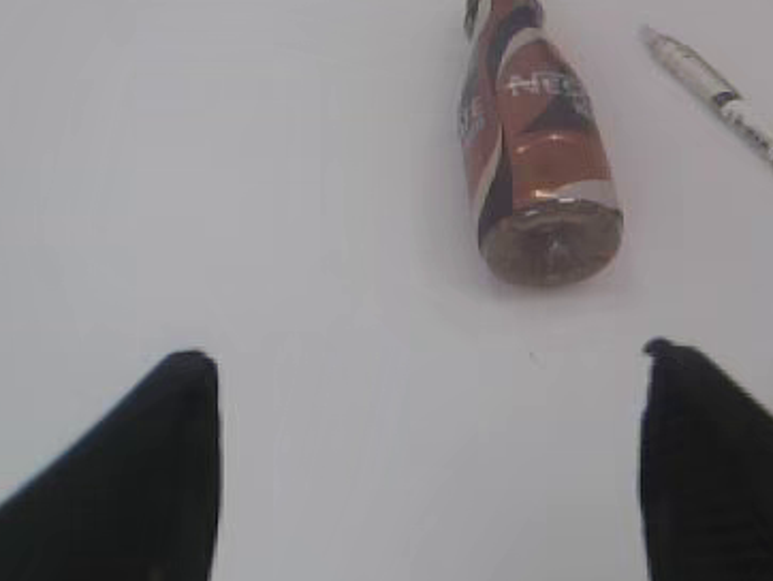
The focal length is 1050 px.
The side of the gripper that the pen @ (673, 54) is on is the right.
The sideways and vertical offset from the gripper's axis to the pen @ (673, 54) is 12 cm to the right and 6 cm down.
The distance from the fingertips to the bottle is 27 cm.
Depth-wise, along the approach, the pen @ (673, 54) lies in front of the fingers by 38 cm.
